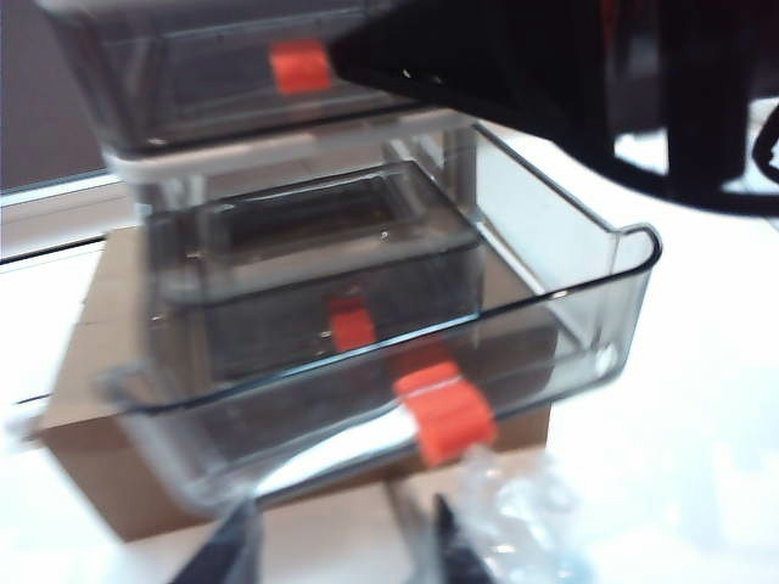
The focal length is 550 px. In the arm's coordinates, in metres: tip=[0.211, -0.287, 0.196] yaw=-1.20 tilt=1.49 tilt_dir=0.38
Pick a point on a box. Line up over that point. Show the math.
Box: at (82, 432)
Going straight down, the gripper lands: below the image
Gap right in the image ≈ -0.139 m
Gap up in the image ≈ 0.109 m
Image right, in the arm's axes = (cos(yaw), sin(yaw)) = (cos(-1.20), sin(-1.20)) = (0.362, -0.932)
Image up, in the arm's axes = (-sin(yaw), cos(yaw)) = (0.932, 0.362)
Move = gap right × image right + gap up × image up = -0.139 × (0.362, -0.932) + 0.109 × (0.932, 0.362) = (0.051, 0.169) m
New position = tip + move = (0.211, -0.287) + (0.051, 0.169) = (0.262, -0.118) m
Distance to move = √(0.051² + 0.169²) = 0.177 m
Lined up before moving (within 0.02 m)? 0.177 ≥ 0.02, so no
